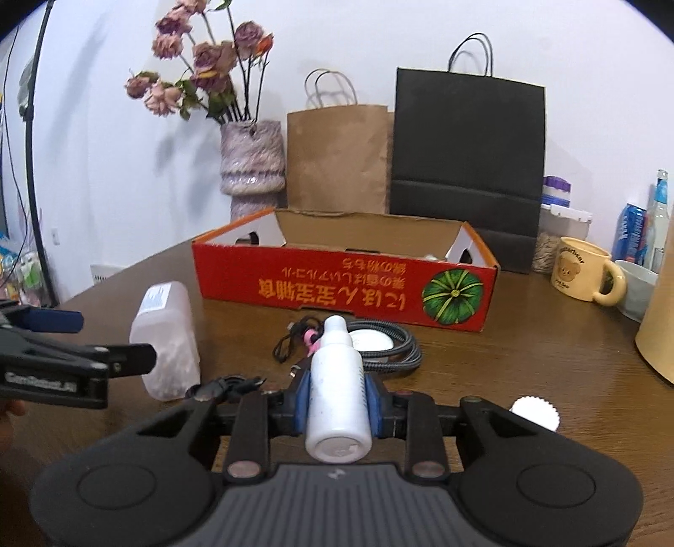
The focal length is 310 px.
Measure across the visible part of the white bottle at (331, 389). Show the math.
True size ≈ 2.1 cm
Edges: (310, 389), (365, 389)
Size in the image = 365 − 310 = 55 px
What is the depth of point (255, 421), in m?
0.08
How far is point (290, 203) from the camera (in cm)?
61.5
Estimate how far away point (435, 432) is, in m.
0.07
